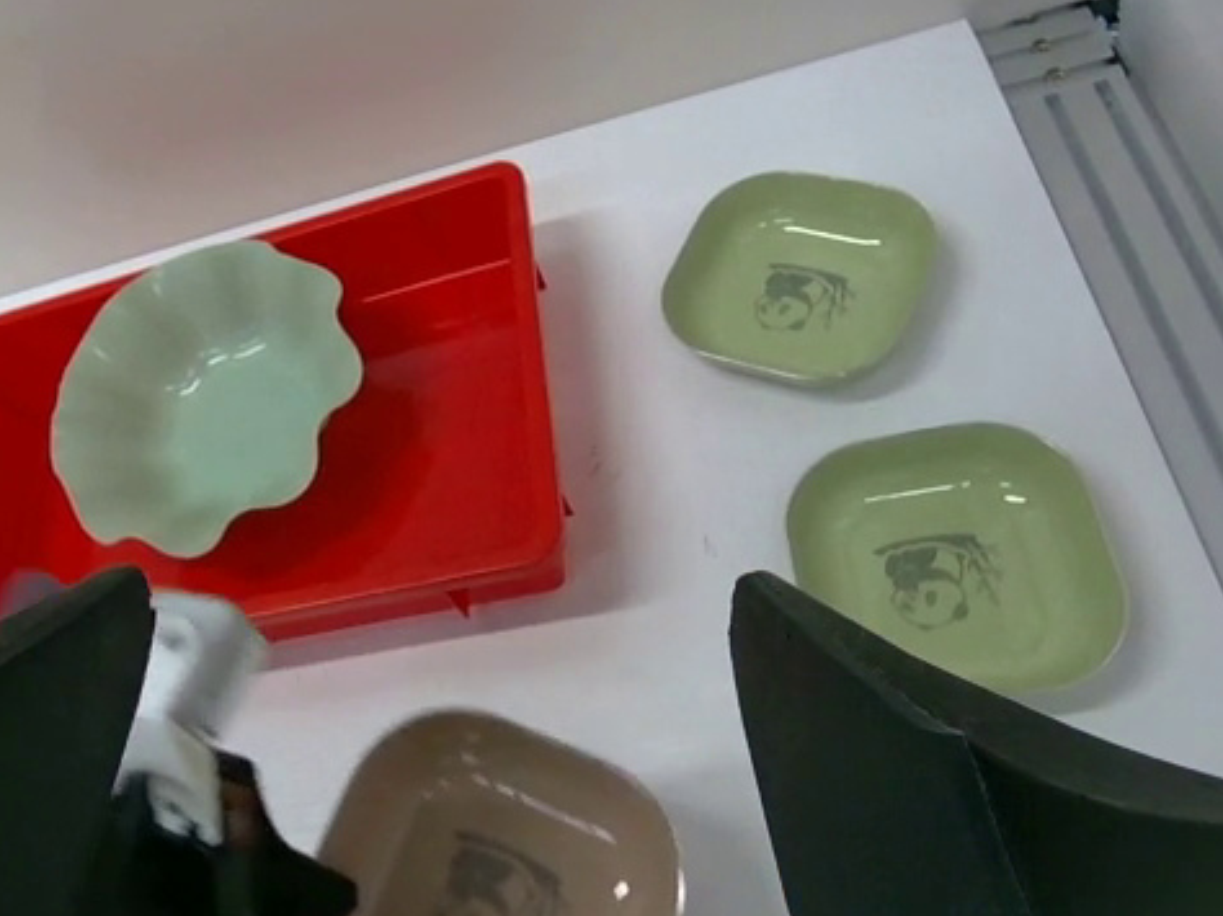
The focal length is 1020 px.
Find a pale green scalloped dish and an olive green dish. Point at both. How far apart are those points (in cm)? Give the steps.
Pale green scalloped dish: at (207, 378), depth ≈ 72.3 cm
Olive green dish: at (798, 277), depth ≈ 63.0 cm
Gap in the image plane ≈ 39.6 cm
Depth gap = 72.3 - 63.0 = 9.3 cm
Straight-line distance = √(gap in the image plane² + depth gap²) = √(39.6² + 9.3²) = 40.7 cm
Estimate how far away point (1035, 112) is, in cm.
64.8
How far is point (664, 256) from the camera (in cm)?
67.7
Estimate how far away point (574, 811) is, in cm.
43.3
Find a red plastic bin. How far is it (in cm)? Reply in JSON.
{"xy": [432, 507], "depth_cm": 63.9}
